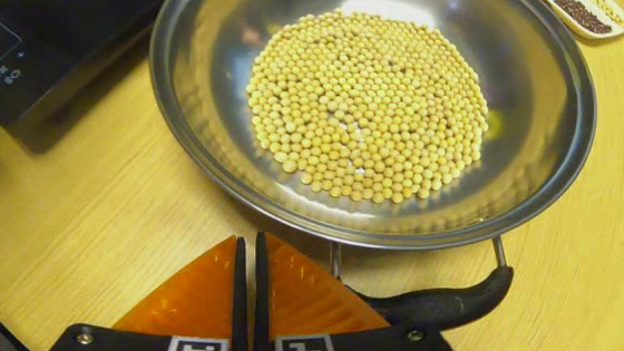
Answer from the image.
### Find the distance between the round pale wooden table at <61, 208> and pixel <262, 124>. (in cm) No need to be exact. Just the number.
15

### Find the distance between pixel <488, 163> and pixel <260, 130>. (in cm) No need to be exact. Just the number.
15

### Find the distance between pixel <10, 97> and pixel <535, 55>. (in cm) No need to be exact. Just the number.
37

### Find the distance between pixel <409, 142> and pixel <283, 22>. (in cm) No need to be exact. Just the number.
14

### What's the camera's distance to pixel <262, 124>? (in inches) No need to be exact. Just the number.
9

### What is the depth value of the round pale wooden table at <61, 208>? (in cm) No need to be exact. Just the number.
19

